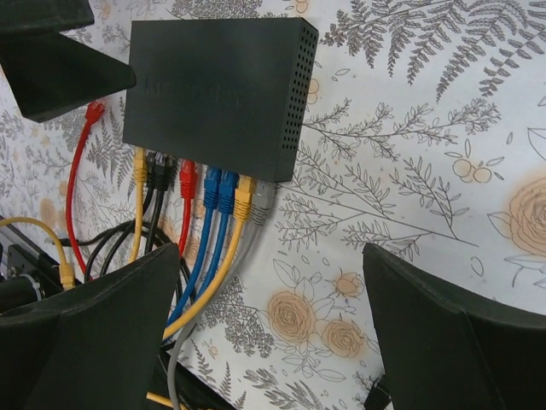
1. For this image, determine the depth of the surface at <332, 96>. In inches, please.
about 8.5 inches
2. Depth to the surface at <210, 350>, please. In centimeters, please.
about 29.8 centimeters
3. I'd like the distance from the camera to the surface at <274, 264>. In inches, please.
about 9.9 inches
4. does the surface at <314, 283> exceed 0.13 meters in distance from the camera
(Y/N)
Y
